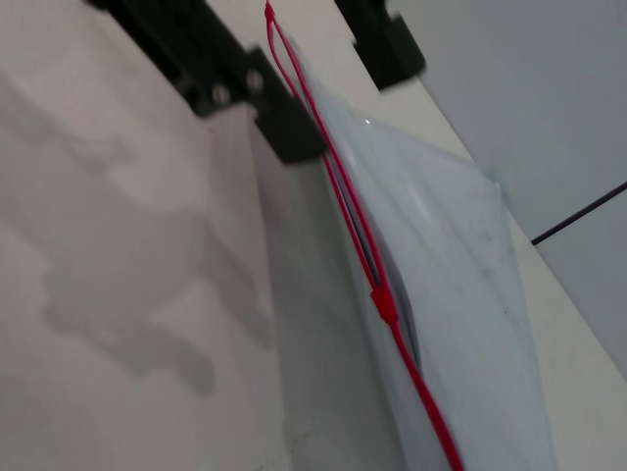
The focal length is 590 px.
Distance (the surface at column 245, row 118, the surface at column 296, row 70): 56 mm
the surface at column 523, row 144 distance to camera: 418 mm
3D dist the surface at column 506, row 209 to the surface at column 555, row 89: 92 mm
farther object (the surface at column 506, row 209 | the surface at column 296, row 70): the surface at column 506, row 209
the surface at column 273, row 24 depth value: 393 mm
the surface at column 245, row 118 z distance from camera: 340 mm
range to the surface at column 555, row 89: 389 mm
